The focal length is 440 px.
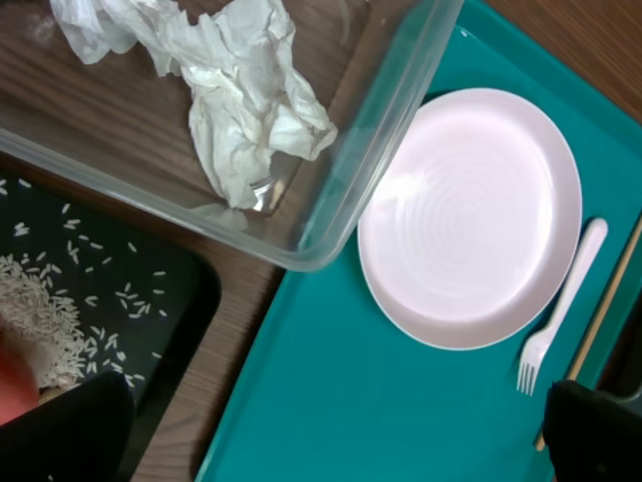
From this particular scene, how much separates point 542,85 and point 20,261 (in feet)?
1.216

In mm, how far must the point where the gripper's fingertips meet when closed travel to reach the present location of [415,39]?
175

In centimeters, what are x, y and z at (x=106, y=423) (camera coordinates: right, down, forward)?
(-4.2, 3.6, 8.7)

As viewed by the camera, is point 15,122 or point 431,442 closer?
point 15,122

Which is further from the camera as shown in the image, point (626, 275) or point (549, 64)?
point (626, 275)

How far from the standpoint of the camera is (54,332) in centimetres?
25.7

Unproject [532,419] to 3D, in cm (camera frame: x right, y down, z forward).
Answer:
(19.0, 16.0, 37.8)

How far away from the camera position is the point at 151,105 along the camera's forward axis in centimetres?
25.5

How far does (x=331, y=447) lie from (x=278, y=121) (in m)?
0.239

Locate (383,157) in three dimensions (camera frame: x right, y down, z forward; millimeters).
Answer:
(28, -38, 195)

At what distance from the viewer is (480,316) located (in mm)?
338

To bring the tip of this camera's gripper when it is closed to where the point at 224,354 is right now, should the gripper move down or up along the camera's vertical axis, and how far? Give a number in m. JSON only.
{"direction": "down", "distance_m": 0.041}

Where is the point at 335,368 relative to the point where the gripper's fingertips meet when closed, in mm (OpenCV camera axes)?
(7, 59, 220)

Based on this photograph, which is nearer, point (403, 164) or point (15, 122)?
point (15, 122)

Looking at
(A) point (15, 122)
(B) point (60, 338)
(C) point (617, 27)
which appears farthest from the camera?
(C) point (617, 27)

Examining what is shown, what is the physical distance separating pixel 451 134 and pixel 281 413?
23.1 cm

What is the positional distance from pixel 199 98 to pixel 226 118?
0.058 feet

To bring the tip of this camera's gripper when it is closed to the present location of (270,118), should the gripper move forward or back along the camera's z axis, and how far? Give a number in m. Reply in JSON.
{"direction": "forward", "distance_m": 0.152}

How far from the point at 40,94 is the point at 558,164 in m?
0.343

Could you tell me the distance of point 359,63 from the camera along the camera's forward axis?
0.286 m

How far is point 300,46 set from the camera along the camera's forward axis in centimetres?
27.4

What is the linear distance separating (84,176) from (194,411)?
0.615 feet

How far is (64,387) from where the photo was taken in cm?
26.3

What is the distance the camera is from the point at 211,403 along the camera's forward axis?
29.5cm

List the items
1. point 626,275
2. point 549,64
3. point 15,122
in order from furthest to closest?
1. point 626,275
2. point 549,64
3. point 15,122

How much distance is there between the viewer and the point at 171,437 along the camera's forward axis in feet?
0.953

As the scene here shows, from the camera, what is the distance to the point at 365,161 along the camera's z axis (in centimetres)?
19.8
